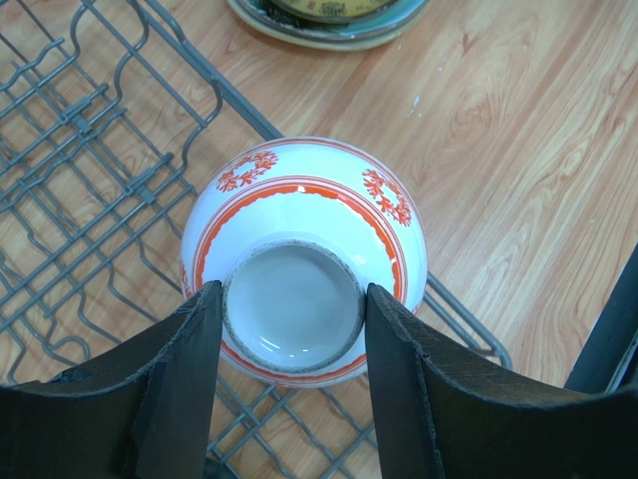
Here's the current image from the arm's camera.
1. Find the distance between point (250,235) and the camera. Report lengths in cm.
15.9 cm.
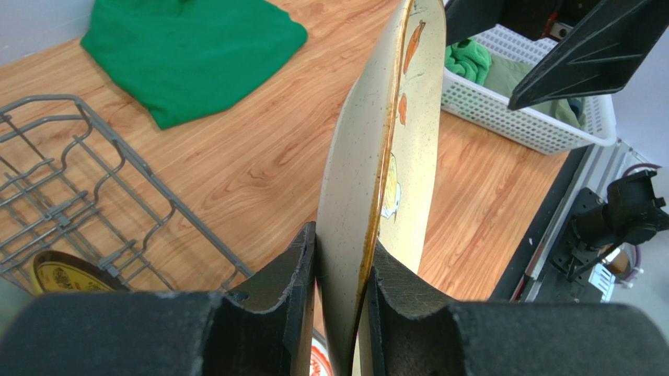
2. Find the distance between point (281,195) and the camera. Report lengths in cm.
47.8 cm.
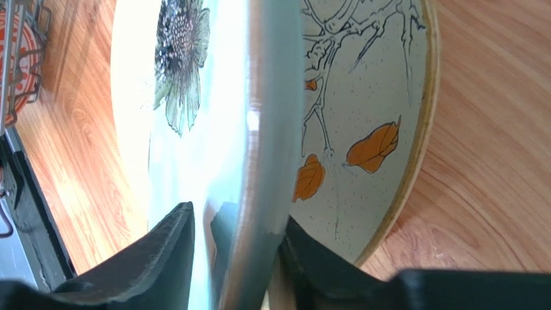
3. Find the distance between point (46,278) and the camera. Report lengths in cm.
50.0 cm.
